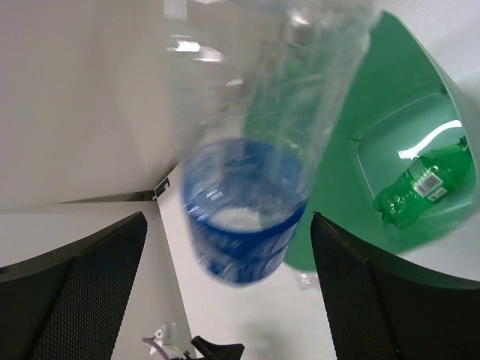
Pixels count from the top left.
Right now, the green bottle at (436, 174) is 34.6 centimetres from the gripper tips.
